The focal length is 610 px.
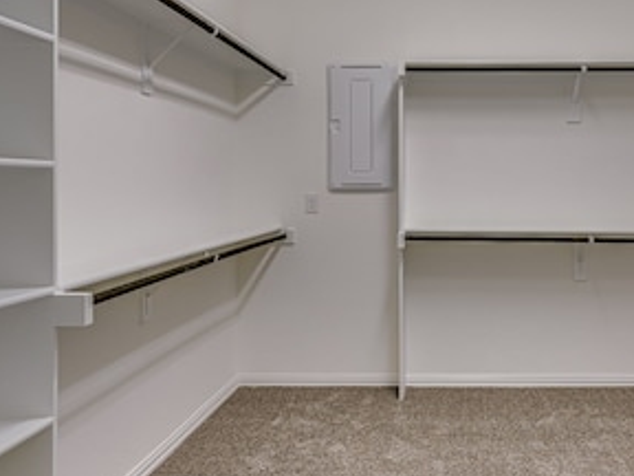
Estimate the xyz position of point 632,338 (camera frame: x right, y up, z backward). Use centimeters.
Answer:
(180, -58, -323)

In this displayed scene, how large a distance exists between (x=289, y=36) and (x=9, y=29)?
2.19m

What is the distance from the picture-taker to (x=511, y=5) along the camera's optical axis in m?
3.22

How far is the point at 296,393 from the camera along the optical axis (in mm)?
3524

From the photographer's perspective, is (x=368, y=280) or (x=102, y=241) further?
(x=368, y=280)

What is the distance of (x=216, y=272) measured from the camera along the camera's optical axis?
339 cm

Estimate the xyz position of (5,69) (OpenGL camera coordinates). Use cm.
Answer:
(-73, 42, -165)

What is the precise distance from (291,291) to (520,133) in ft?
5.21

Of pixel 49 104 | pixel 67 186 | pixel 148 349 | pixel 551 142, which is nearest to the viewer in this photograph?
pixel 49 104

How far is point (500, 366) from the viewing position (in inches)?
134

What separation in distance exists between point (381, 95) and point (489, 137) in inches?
26.0

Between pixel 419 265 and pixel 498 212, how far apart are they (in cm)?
55

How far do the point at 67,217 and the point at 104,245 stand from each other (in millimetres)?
234

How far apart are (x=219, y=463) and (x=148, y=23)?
1800 millimetres

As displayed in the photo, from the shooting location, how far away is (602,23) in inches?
123

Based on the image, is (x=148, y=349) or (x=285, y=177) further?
(x=285, y=177)

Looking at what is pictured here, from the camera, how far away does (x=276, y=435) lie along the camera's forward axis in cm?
299

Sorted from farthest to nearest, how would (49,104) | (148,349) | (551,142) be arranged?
(551,142), (148,349), (49,104)

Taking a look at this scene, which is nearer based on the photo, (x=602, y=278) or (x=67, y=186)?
(x=67, y=186)

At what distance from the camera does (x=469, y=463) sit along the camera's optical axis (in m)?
2.52

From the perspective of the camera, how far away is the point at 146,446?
275 cm

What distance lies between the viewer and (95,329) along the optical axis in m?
2.37

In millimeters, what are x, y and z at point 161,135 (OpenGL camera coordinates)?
(-619, 442, -2741)
